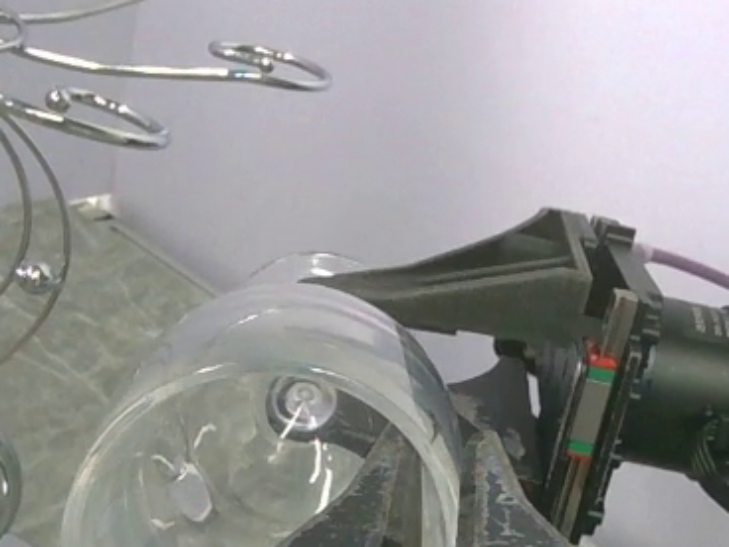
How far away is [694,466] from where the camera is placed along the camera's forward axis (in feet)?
0.82

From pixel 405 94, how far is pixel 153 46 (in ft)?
0.91

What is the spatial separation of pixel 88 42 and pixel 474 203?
0.39 meters

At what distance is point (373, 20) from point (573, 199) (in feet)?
0.70

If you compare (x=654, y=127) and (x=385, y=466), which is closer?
(x=385, y=466)

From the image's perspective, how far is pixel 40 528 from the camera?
528 millimetres

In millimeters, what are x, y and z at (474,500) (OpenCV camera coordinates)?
(14, 29, 107)

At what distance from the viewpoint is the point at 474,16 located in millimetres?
645

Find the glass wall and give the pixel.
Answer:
(242,442)

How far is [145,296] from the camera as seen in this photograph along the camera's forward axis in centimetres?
77.6

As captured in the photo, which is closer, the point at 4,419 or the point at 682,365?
the point at 682,365

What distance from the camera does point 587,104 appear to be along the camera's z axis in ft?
1.99

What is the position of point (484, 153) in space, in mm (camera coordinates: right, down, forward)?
(94, -92, 665)

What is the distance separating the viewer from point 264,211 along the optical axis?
2.666ft

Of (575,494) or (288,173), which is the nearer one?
(575,494)

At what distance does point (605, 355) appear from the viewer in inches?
8.77

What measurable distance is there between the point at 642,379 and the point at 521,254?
0.184 ft

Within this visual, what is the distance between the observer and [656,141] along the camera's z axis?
1.911 feet
